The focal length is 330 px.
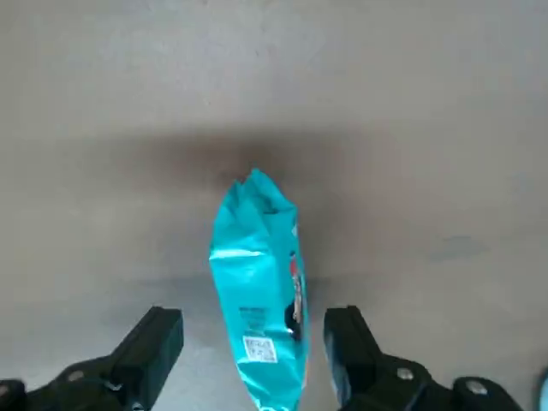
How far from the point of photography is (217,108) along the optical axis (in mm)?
164

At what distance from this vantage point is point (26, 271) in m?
0.176

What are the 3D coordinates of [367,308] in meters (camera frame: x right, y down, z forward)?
(0.059, 0.064, 0.213)

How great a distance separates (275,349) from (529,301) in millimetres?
191

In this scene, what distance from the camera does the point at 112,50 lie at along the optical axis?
5.93 inches

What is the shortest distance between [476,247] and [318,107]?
0.448 ft

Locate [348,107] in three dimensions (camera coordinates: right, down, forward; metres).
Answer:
(0.037, -0.053, 0.172)

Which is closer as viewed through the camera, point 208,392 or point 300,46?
point 300,46

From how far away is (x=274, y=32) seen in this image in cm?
15.7

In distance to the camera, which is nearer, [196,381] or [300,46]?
[300,46]

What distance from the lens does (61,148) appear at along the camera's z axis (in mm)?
160

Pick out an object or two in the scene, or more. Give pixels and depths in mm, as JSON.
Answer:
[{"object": "potato chips", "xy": [259, 274], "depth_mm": 146}]

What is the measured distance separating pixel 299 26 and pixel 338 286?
0.146m

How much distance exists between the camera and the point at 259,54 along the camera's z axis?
0.522 feet

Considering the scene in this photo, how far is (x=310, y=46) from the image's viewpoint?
0.161 metres

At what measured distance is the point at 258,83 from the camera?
0.163 m

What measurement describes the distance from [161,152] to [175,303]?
0.289 feet

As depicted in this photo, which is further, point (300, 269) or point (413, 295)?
point (413, 295)
